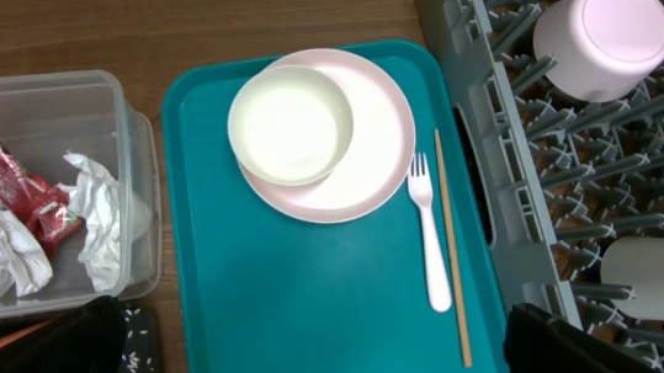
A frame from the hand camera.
Less than 20 cm between the lens and the point at column 73, row 305? Return a boolean.
False
Less than 80 cm between the lens and the point at column 136, row 367? Return a boolean.
True
Less than 20 cm between the lens and the point at column 238, row 27? Return a boolean.
False
Less than 90 cm between the lens and the point at column 410, row 164? Return a boolean.
True
Less than 90 cm between the lens and the point at column 460, row 294? Return a boolean.
True
Less than 83 cm between the lens and the point at column 32, row 171? Return a boolean.
True
